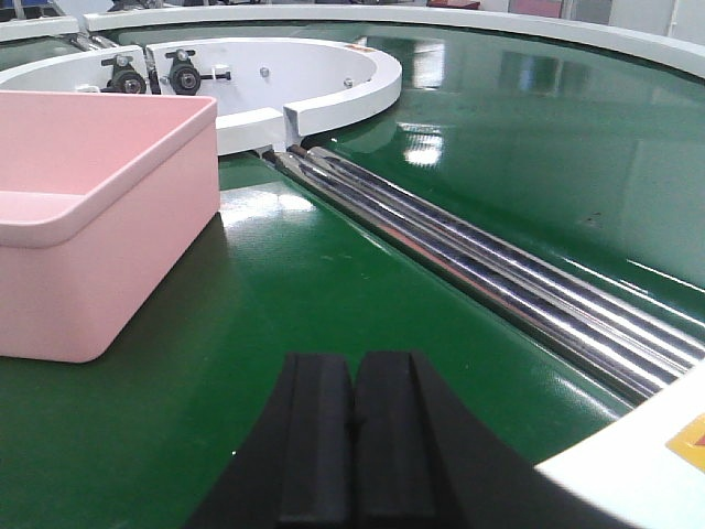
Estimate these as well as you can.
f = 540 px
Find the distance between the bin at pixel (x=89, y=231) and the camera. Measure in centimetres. 30.2cm.
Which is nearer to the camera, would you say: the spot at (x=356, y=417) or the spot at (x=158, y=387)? The spot at (x=356, y=417).
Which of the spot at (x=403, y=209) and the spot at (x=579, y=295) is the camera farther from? The spot at (x=403, y=209).
